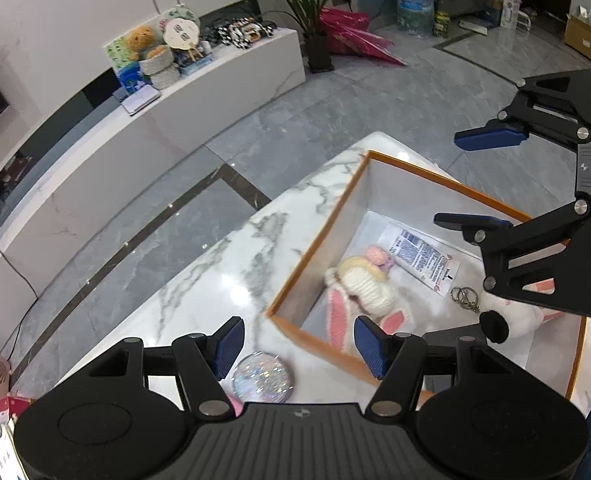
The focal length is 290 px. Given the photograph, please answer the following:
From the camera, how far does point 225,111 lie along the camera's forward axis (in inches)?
46.76

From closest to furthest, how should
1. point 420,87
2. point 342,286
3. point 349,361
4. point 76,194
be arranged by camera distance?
point 349,361, point 342,286, point 76,194, point 420,87

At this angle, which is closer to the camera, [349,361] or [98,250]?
[349,361]

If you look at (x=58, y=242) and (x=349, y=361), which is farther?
(x=58, y=242)

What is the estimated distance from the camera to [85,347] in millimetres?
817

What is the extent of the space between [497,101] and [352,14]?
1.012 m

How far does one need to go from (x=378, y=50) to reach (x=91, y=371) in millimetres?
1713

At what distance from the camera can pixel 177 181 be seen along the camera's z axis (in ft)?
3.715

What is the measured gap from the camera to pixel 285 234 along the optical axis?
414 millimetres

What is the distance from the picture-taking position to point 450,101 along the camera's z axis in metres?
1.141

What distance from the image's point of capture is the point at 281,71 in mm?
1233

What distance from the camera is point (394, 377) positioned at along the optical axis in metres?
0.071

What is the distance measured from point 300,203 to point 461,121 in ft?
3.452

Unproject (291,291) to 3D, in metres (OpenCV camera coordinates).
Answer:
(-0.004, 0.045, 0.258)

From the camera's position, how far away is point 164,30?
893 millimetres

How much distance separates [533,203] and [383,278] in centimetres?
93.7

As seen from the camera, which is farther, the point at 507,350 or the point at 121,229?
the point at 121,229

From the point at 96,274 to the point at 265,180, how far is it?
2.526ft

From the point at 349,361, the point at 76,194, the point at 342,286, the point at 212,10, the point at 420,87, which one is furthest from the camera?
the point at 420,87

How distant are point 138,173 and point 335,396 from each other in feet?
3.750

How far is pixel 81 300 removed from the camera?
0.923m

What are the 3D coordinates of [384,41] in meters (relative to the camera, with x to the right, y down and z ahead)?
(0.466, -1.071, 1.262)

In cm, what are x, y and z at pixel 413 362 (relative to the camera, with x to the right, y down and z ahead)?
(3.6, 3.8, 8.0)
